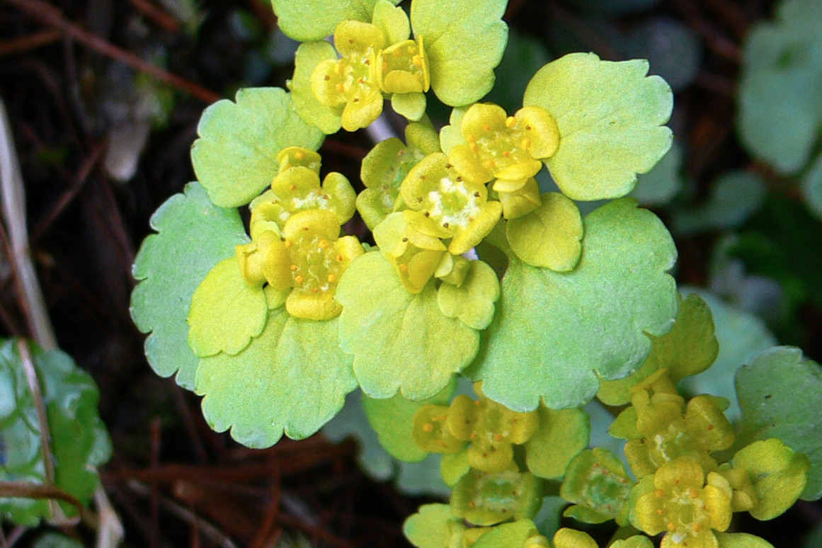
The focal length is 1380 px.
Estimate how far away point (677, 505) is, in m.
0.09
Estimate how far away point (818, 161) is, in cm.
15.8
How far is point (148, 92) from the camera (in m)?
0.13
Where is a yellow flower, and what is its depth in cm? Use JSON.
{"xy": [684, 510], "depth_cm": 9.1}
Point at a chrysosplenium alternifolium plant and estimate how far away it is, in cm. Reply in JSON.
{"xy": [483, 323], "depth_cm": 8.7}
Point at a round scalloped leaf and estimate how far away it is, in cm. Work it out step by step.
Position in the image: (581, 314)
Opposite edges: (495, 399), (666, 231)
Size in pixels = √((666 - 495)² + (399 - 231)²) = 240 px
True size ≈ 1.5 cm
Depth = focal length × true size / size in pixels = 1380 × 1.5 / 240 = 8.6 cm
